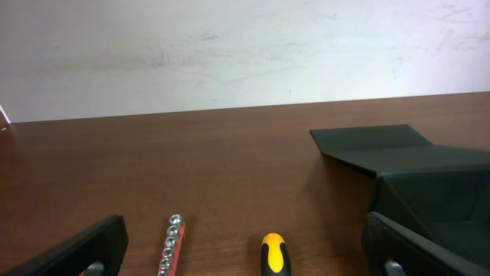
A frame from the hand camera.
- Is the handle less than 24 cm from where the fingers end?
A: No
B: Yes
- B: Yes
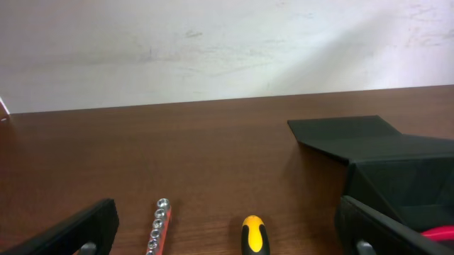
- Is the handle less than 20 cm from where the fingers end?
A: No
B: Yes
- B: Yes
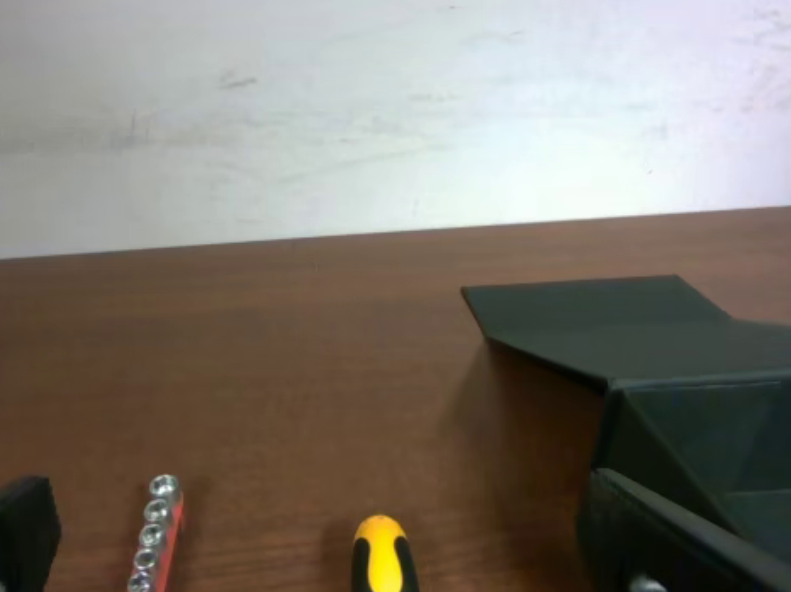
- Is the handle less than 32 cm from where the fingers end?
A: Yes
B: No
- A: Yes
